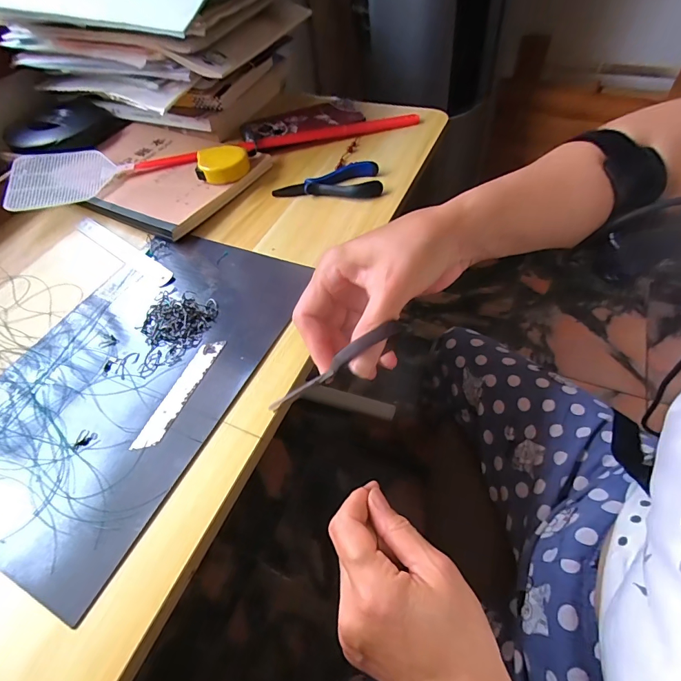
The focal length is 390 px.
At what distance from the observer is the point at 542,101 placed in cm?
125.1

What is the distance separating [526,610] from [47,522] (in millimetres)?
427

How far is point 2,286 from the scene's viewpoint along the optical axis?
40.1 cm

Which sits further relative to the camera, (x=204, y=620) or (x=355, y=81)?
(x=355, y=81)

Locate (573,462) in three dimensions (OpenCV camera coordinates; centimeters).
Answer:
(28.9, 15.2, 48.9)

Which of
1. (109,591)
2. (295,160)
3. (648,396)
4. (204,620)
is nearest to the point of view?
(109,591)

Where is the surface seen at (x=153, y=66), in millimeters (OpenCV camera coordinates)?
(-221, -323, 461)

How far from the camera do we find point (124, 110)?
558mm

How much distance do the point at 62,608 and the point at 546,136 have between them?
1719 millimetres

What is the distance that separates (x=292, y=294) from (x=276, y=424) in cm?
12.6

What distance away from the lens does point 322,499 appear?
1.05 meters

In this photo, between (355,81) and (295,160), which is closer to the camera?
(295,160)

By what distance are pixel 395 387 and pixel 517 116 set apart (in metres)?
0.97

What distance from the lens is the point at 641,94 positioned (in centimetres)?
118.8

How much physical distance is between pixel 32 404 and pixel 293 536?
2.757 ft

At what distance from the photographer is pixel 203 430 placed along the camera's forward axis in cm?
28.1

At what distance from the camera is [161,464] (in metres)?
0.27

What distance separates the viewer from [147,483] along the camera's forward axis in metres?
0.26

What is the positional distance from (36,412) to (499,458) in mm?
537

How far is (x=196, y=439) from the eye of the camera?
277mm

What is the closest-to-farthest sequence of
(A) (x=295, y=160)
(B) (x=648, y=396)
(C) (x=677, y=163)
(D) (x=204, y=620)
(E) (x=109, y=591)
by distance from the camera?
1. (E) (x=109, y=591)
2. (C) (x=677, y=163)
3. (A) (x=295, y=160)
4. (D) (x=204, y=620)
5. (B) (x=648, y=396)

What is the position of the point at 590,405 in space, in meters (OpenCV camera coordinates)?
(0.341, 0.089, 0.539)

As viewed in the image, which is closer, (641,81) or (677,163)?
(677,163)
